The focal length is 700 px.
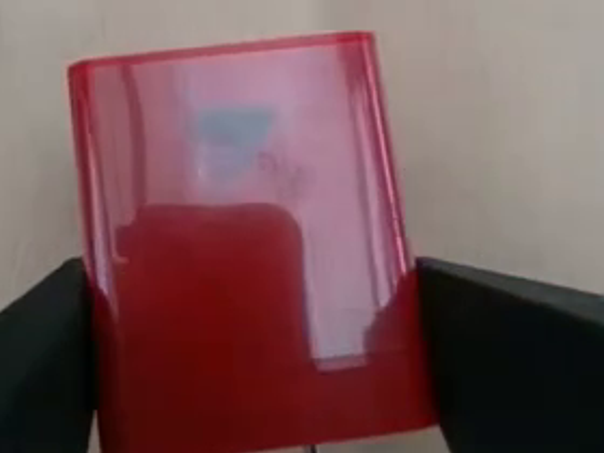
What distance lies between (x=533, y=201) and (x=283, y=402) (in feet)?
0.235

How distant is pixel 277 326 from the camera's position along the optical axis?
9.5 centimetres

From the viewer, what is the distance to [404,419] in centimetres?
9.7

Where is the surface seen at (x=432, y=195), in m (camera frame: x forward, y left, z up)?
(0.139, -0.024, 0.006)

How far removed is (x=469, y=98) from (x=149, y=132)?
0.236 ft

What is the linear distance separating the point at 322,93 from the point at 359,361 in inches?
1.44

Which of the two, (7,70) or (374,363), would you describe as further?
(7,70)

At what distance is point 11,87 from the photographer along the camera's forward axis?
12.8 centimetres

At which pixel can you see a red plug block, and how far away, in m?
(246, 244), 0.095 m

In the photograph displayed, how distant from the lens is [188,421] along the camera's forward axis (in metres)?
0.092

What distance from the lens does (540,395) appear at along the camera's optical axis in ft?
0.249

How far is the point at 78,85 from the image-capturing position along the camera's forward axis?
94 millimetres

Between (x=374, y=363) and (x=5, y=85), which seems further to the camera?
(x=5, y=85)

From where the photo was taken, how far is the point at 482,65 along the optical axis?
0.142 metres

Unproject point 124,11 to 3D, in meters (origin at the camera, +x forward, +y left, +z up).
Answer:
(0.133, 0.035, 0.043)

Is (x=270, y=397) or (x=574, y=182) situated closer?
(x=270, y=397)

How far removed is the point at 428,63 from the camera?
0.462 ft
